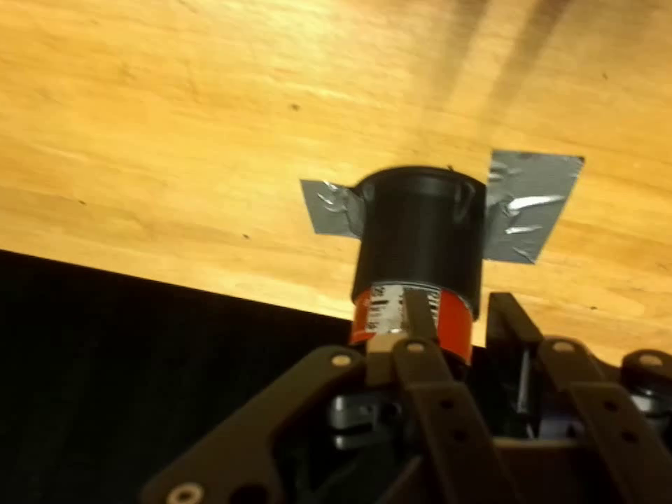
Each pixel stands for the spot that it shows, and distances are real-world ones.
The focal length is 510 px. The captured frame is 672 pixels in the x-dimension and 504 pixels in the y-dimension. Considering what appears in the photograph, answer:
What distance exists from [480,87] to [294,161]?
126 mm

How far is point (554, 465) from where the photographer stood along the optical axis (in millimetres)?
88

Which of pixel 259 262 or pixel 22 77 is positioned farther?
pixel 259 262

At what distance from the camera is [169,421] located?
0.73 meters

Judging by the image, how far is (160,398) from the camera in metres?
0.75

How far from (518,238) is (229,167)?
0.652 feet

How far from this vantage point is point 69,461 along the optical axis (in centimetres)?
71.3

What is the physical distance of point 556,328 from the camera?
474mm

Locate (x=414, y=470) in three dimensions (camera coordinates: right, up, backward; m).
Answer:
(0.013, -0.037, -0.087)

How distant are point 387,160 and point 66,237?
1.160 feet

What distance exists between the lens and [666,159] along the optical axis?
252 mm

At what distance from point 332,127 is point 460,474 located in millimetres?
231

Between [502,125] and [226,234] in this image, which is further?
[226,234]

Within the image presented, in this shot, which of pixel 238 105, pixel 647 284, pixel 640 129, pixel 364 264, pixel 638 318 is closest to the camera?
pixel 640 129

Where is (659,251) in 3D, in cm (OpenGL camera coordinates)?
(21.5, 0.0, -32.9)

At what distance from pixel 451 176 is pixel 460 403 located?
219mm

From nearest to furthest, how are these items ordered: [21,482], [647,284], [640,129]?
[640,129]
[647,284]
[21,482]

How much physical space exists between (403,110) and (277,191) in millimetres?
124

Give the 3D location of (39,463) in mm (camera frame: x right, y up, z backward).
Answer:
(-395, -284, -711)

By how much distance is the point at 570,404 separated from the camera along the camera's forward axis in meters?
0.10

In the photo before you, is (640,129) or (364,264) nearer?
(640,129)

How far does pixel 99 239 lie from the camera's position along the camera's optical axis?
0.49 m

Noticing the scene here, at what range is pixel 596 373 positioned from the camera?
0.11 metres
